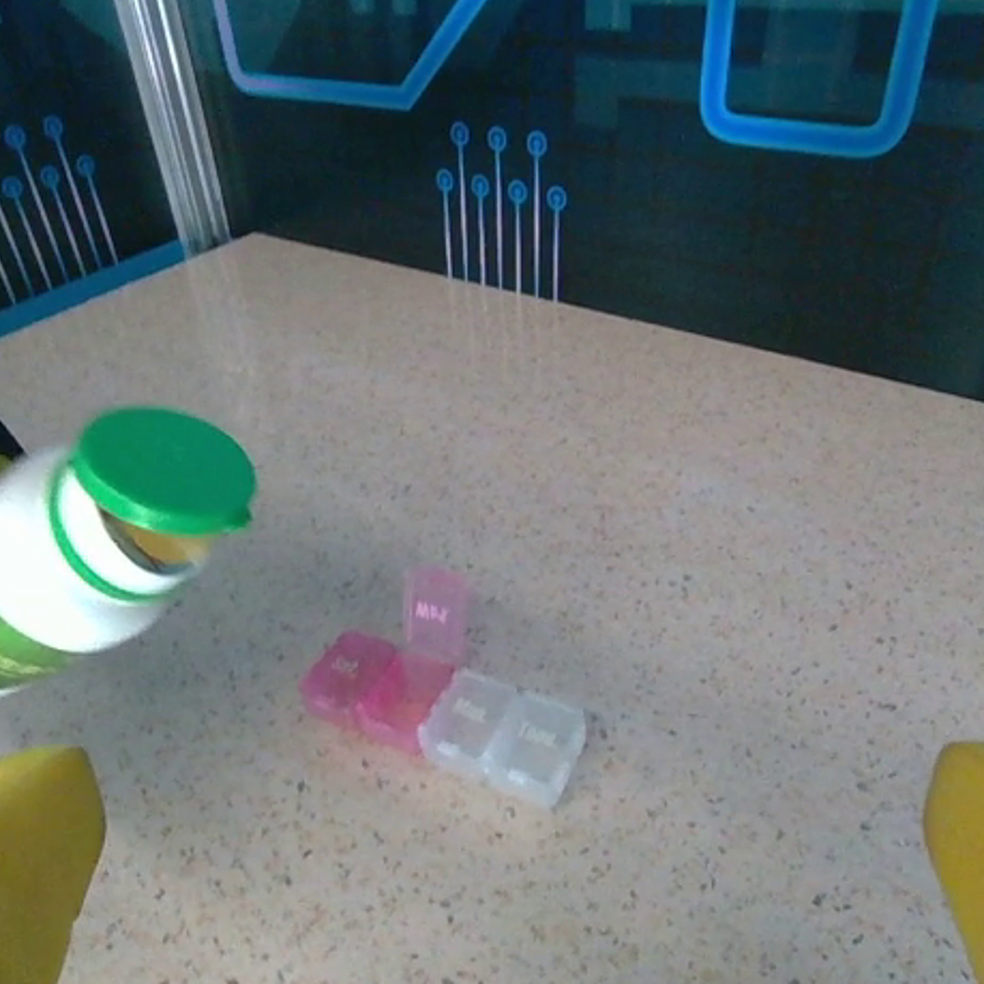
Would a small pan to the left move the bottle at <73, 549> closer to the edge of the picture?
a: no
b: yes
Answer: a
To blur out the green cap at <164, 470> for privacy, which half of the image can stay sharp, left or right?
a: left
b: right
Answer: b
